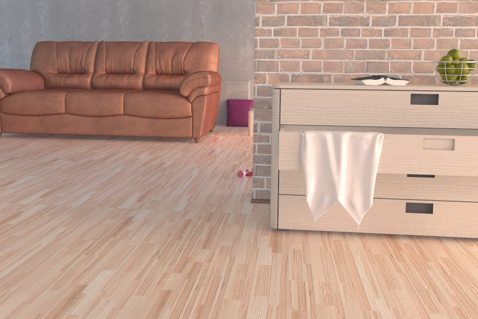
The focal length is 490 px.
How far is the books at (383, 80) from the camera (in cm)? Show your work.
Edges: (351, 79), (408, 80)
True span ≈ 24.4 cm
Apparent span = sqrt((408 - 351)^2 + (80 - 79)^2) = 57 px
Depth = focal length * true span / apparent span = 490 * 24.4 / 57 = 209.8 cm
